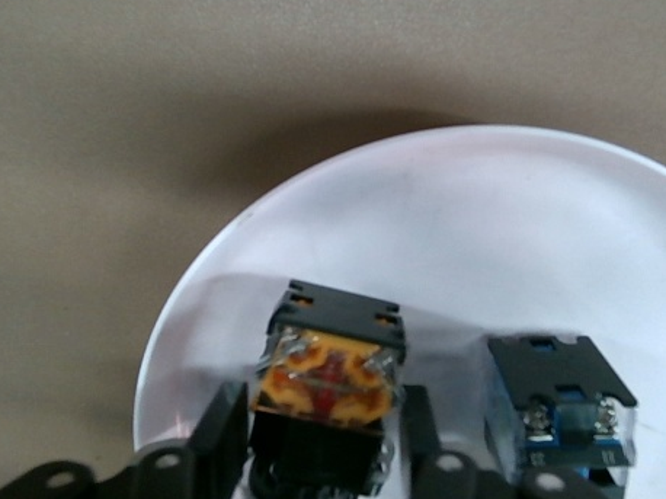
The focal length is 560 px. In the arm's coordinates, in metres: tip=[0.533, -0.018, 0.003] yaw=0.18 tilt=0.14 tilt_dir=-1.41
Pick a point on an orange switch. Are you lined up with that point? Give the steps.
Orange switch: at (327, 383)
Spot straight below the gripper: (325, 418)
Offset right in the picture ≈ 0.003 m
Offset up in the picture ≈ 0.026 m
Picture right, in the arm's axes = (cos(yaw), sin(yaw)) = (cos(0.18), sin(0.18)) = (0.984, 0.179)
Picture up, in the arm's axes = (-sin(yaw), cos(yaw)) = (-0.179, 0.984)
Move = offset right × picture right + offset up × picture up = 0.003 × (0.984, 0.179) + 0.026 × (-0.179, 0.984) = (-0.002, 0.026) m
Target = tip + move = (0.533, -0.018) + (-0.002, 0.026) = (0.531, 0.008) m
Length of the move = √((-0.002)² + 0.026²) = 0.026 m
Lined up (within 0.02 m)? 0.026 ≥ 0.02, so no
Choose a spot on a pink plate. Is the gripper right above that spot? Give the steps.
Pink plate: at (505, 211)
Spot straight below the gripper: (325, 418)
Offset right in the picture ≈ 0.050 m
Offset up in the picture ≈ 0.060 m
Picture right, in the arm's axes = (cos(yaw), sin(yaw)) = (cos(0.18), sin(0.18)) = (0.984, 0.179)
Picture up, in the arm's axes = (-sin(yaw), cos(yaw)) = (-0.179, 0.984)
Move = offset right × picture right + offset up × picture up = 0.050 × (0.984, 0.179) + 0.060 × (-0.179, 0.984) = (0.038, 0.068) m
Target = tip + move = (0.533, -0.018) + (0.038, 0.068) = (0.571, 0.050) m
Length of the move = √(0.038² + 0.068²) = 0.078 m
Lined up (within 0.02 m)? 0.078 ≥ 0.02, so no
